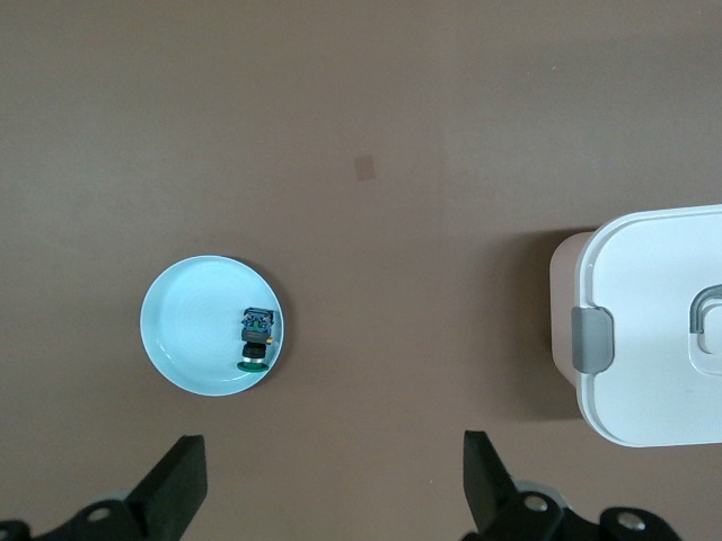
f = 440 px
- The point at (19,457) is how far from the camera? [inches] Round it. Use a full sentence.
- The image puts the point at (19,457) at a depth of 24 in.
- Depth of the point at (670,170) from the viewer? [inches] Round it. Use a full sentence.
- The point at (670,170) lies at roughly 22 in from the camera.
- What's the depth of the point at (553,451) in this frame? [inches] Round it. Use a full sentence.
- The point at (553,451) sits 23 in from the camera.
